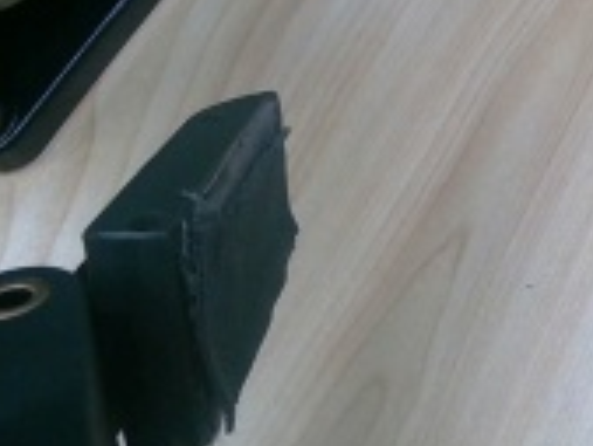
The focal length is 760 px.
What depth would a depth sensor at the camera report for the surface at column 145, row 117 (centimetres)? 25.1
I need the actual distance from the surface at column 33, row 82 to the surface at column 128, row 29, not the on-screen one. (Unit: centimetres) 3.3
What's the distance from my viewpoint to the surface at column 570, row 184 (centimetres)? 22.5
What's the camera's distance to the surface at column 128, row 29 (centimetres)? 25.7
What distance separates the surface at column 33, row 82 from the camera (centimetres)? 24.6
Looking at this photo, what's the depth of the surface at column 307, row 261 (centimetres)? 23.1
